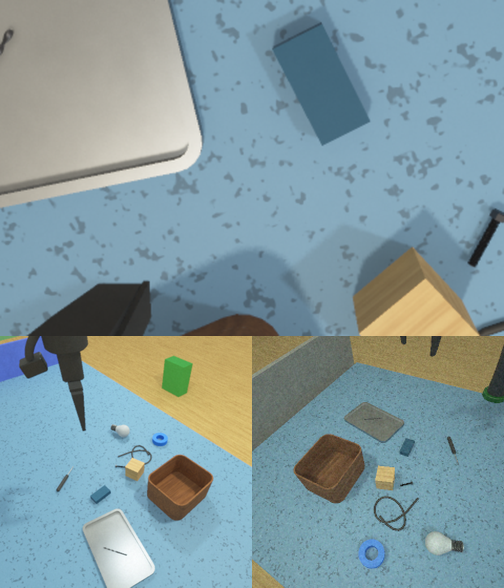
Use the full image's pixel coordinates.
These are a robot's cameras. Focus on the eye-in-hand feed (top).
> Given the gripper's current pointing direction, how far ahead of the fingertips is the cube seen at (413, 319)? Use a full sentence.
Moving straight along its axis, the tool tip reaches the level of the cube seen at (413, 319) after 10.3 in.
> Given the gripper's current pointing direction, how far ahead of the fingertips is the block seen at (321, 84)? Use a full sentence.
Moving straight along its axis, the tool tip reaches the level of the block seen at (321, 84) after 11.7 in.
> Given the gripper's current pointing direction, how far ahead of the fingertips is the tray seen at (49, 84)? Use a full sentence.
Moving straight along its axis, the tool tip reaches the level of the tray seen at (49, 84) after 12.0 in.
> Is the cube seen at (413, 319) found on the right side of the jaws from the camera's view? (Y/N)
Y.
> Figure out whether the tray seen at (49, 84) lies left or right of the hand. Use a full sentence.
To grasp the tray seen at (49, 84), the jaws have to slide left.
